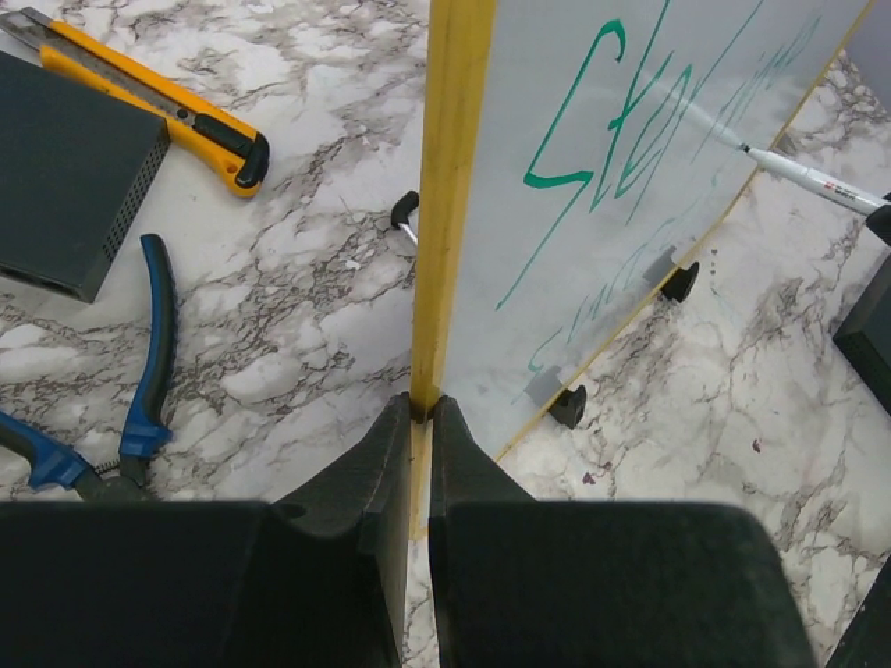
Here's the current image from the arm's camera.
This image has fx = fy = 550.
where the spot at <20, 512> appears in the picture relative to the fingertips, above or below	below
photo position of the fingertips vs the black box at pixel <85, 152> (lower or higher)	lower
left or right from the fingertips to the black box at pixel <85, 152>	left
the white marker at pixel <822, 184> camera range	0.266 m
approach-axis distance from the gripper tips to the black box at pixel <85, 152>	0.156 m
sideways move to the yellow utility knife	0.126 m to the left
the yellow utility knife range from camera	0.290 m
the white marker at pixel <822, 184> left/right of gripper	right
